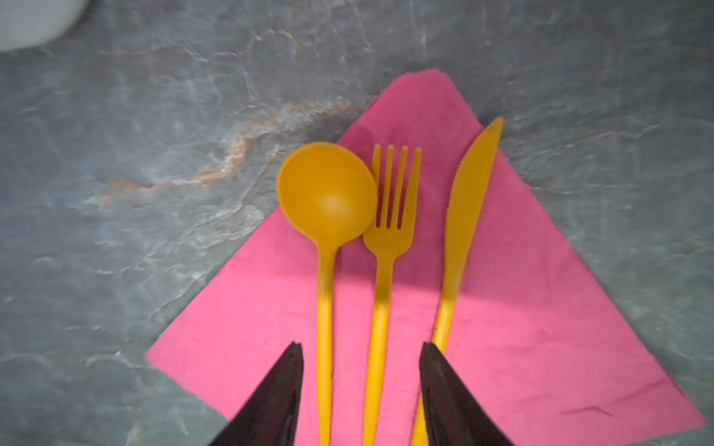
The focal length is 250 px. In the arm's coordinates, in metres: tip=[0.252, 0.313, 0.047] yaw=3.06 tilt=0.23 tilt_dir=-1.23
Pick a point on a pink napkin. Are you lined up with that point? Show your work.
Pink napkin: at (521, 328)
Spot straight below the gripper: (364, 305)
Gap right in the picture ≈ 0.077 m
Gap up in the picture ≈ -0.009 m
Picture right, in the arm's axes = (cos(yaw), sin(yaw)) = (cos(3.06), sin(3.06)) = (-0.997, 0.082)
Picture up, in the arm's axes = (-sin(yaw), cos(yaw)) = (-0.082, -0.997)
Move = gap right * picture right + gap up * picture up = 0.077 * (-0.997, 0.082) + (-0.009) * (-0.082, -0.997) = (-0.076, 0.015) m
Goal = tip + move = (0.252, 0.313) + (-0.076, 0.015) = (0.176, 0.328) m
Length of the move = sqrt((-0.076)^2 + 0.015^2) = 0.077 m
Lined up (within 0.02 m)? 0.077 >= 0.02, so no
